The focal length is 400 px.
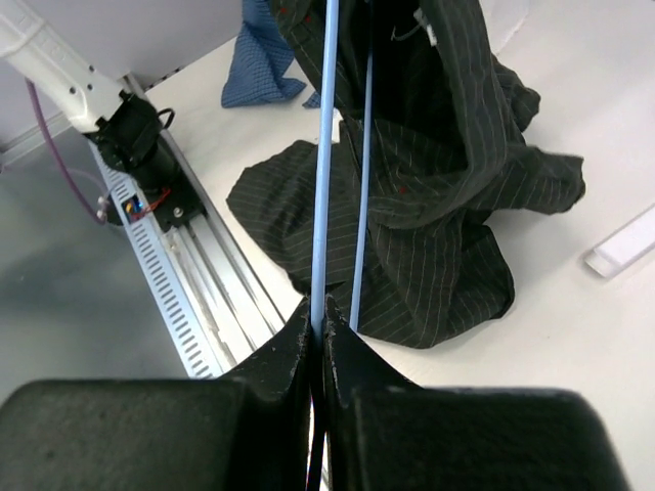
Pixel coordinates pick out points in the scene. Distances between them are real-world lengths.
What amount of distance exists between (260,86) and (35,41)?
0.999 feet

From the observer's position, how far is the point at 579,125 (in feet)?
1.692

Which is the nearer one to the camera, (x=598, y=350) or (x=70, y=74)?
(x=598, y=350)

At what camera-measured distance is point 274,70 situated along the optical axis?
26.12 inches

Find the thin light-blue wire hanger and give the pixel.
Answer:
[326,153]

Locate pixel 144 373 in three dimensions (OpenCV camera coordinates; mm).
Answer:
(-223, 152, 486)

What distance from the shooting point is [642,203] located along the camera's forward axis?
0.453 meters

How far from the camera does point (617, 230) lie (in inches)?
17.48

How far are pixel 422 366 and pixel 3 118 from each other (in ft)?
2.707

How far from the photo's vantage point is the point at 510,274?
0.424 meters

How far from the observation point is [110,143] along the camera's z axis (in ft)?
1.609

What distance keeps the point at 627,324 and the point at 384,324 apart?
244mm

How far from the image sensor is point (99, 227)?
61.2cm

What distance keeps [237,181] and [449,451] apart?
554 mm

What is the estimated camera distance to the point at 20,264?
0.611 metres

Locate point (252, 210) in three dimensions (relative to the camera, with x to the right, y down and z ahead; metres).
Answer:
(-0.097, -0.050, 0.518)

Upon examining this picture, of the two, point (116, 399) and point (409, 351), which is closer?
point (116, 399)

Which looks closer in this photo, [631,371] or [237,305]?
[631,371]
